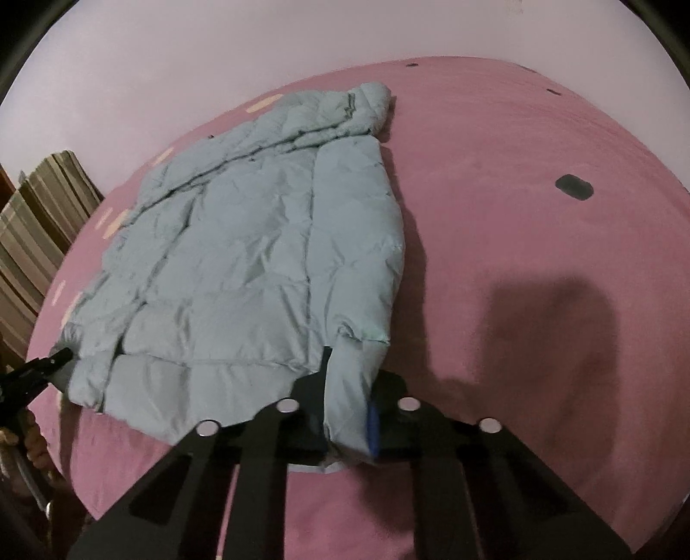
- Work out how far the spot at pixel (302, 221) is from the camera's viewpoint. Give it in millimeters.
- Its depth is about 194 millimetres.
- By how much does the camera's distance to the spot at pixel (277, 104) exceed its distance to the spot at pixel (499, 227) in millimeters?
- Roughly 244 millimetres.
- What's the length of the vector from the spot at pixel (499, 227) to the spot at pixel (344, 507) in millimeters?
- Approximately 195 millimetres.
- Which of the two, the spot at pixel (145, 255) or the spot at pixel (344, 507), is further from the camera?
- The more distant is the spot at pixel (145, 255).
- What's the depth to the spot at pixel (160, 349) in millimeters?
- It's about 161 millimetres away.
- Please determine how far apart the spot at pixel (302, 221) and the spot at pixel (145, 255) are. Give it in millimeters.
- I'd say 217 millimetres.
